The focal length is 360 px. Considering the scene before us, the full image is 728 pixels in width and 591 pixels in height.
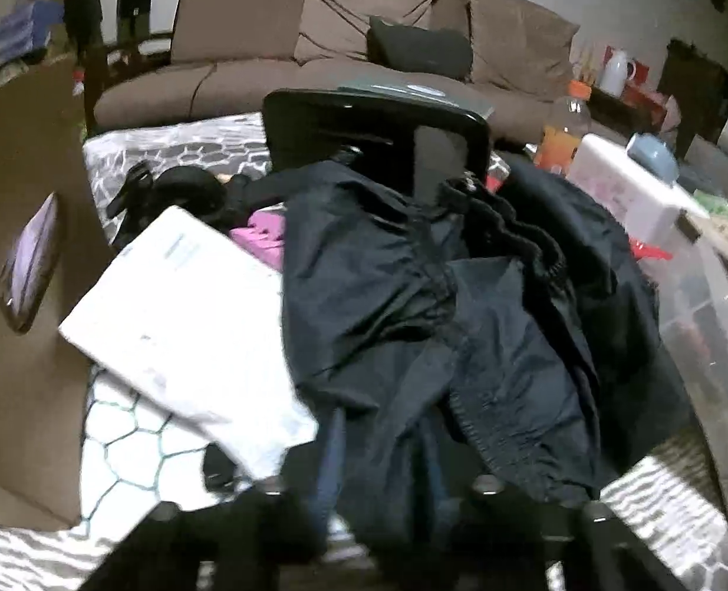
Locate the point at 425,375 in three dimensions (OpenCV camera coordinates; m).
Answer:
(0.020, 0.026, 0.115)

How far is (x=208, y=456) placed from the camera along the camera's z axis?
127 mm

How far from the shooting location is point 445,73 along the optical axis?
3.609ft

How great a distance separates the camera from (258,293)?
0.488 feet

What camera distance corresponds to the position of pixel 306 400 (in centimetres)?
11.9

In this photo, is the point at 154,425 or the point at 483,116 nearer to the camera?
the point at 154,425

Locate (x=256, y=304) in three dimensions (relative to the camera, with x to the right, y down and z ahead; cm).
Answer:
(-4.4, 0.3, 14.4)

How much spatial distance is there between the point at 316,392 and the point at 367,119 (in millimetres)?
194

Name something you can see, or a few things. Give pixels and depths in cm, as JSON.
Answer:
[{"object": "white envelope", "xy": [178, 306], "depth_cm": 13.9}, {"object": "dark jacket", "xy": [443, 312], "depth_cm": 12.8}]

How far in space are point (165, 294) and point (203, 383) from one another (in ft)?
0.159

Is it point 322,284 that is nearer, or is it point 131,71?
point 322,284

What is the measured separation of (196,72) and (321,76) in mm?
375

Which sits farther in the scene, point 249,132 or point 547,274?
point 249,132

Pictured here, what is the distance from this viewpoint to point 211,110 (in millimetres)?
823

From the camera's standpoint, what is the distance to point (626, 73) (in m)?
1.247

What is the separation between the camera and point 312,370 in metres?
0.117

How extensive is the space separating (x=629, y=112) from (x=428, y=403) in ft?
5.315

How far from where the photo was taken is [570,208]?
0.146 meters
